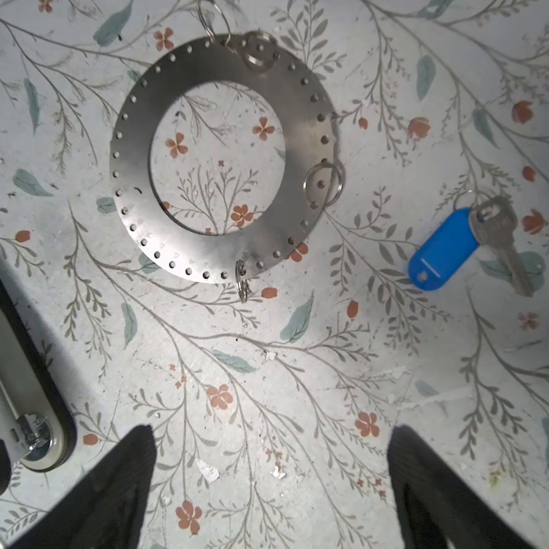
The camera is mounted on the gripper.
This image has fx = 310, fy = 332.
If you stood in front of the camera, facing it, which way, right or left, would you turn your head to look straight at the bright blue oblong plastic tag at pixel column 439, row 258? left
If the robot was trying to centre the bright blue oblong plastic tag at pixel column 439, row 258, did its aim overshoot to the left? yes
